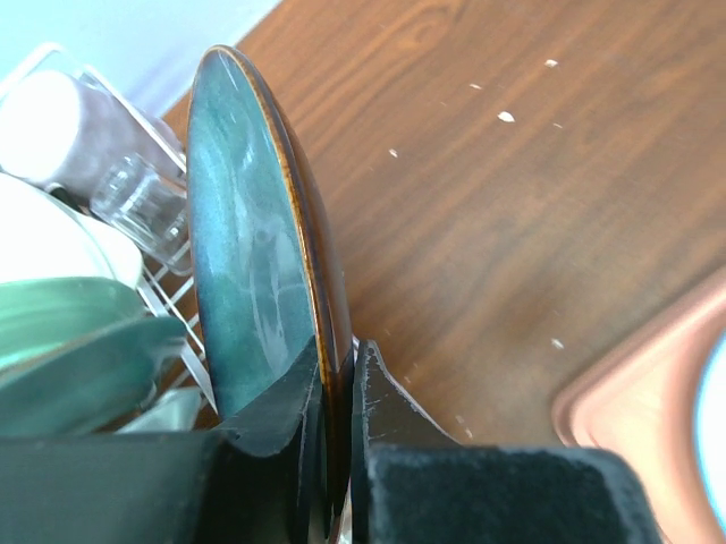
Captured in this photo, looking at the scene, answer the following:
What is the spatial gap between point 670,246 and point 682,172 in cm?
5.4

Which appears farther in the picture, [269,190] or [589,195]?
[589,195]

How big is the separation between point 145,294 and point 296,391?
10.57 inches

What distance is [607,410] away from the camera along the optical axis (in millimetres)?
261

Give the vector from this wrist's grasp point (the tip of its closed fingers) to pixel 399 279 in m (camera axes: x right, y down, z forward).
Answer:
(0.031, -0.022, 0.189)

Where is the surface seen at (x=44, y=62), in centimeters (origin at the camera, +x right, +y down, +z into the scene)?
(-23.1, -15.1, 31.1)

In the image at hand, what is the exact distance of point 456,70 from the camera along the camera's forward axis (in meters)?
0.37

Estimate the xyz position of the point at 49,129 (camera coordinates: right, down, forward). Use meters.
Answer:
(-0.211, -0.096, 0.288)

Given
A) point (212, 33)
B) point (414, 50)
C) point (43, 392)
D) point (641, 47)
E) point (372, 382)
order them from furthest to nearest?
point (212, 33), point (414, 50), point (641, 47), point (43, 392), point (372, 382)

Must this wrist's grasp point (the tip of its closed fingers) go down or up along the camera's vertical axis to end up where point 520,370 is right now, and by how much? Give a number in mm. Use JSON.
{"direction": "down", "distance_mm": 39}

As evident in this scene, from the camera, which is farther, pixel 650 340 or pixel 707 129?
pixel 707 129

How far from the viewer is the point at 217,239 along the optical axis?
218mm

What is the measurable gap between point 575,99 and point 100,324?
1.169ft

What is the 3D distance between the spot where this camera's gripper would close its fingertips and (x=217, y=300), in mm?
102

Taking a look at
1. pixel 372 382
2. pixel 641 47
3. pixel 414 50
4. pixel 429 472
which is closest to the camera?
pixel 429 472

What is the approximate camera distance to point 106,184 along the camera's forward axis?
0.29m

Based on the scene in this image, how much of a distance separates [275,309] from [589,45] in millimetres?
325

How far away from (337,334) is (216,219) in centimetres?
13.2

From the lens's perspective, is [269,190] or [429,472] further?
[269,190]

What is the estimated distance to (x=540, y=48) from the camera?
1.155 feet

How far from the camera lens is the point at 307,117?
39.9cm

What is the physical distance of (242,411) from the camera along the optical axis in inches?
3.39

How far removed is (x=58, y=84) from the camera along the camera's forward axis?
289mm

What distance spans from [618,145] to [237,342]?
29.3 cm

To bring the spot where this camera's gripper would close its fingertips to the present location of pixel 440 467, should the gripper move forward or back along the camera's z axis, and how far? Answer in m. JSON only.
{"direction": "back", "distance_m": 0.109}

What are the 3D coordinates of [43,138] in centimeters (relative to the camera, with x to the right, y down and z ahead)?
(-21.6, -9.1, 28.9)

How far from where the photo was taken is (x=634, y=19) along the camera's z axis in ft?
1.10
